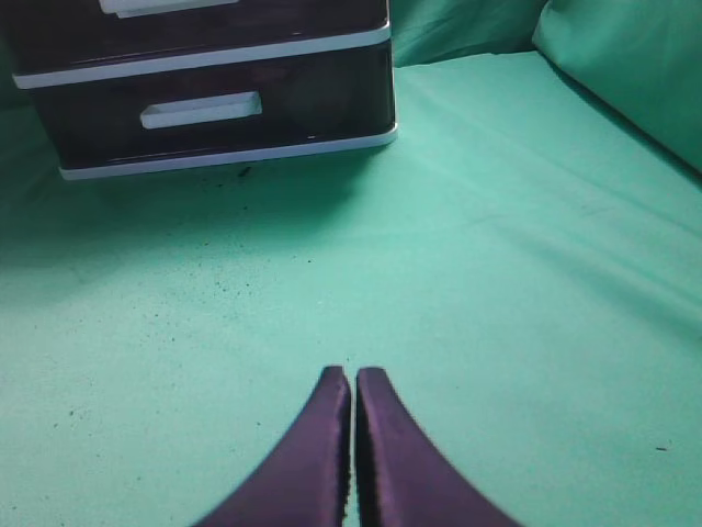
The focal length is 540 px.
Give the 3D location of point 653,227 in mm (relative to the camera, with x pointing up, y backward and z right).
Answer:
(10, -355, 196)

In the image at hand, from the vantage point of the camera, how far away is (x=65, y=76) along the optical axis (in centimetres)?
46.0

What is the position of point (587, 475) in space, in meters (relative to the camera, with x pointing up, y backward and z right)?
(-0.098, -0.230, 0.099)

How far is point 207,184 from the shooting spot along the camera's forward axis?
47.7 cm

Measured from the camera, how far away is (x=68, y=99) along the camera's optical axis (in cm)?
47.7

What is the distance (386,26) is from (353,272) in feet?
0.711

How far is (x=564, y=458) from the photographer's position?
237 mm

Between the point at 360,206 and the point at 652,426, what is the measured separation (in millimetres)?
243

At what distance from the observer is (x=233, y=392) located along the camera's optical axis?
0.289 meters

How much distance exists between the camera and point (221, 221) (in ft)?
1.397

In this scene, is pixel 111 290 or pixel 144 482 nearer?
pixel 144 482

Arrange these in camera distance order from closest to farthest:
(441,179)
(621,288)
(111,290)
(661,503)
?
(661,503), (621,288), (111,290), (441,179)

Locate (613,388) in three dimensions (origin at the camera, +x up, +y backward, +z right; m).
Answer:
(-0.070, -0.262, 0.126)

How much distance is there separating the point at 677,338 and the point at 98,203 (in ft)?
1.467

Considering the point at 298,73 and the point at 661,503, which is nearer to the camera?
the point at 661,503

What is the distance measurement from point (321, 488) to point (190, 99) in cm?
45.1

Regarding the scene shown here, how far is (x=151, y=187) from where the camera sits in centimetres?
48.8

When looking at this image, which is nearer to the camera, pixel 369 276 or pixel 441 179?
pixel 369 276

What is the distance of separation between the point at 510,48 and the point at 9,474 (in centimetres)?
65.2

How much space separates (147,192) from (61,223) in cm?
7.3

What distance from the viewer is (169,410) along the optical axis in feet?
0.935

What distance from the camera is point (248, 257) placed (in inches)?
15.07

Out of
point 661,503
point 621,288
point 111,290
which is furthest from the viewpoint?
point 111,290
